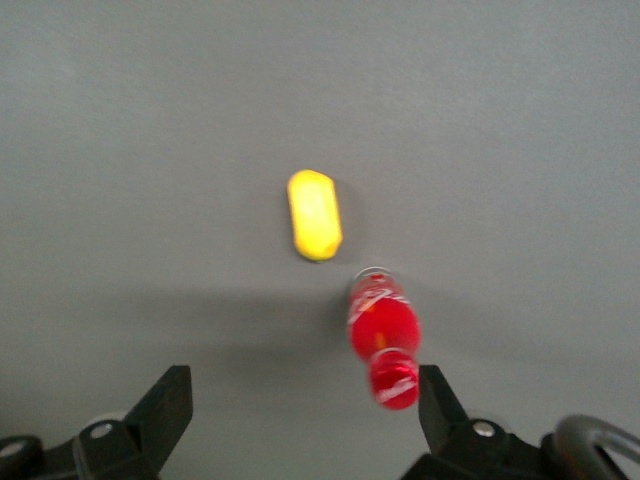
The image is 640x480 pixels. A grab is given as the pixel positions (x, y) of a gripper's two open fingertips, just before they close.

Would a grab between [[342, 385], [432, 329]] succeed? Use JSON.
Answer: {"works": true}

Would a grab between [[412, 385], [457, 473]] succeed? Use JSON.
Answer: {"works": false, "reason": "misses"}

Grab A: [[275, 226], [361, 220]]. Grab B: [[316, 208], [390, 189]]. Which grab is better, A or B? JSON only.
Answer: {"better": "A", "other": "finger_hits_object"}

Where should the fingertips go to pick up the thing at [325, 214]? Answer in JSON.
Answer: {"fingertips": [[284, 218], [349, 212]]}

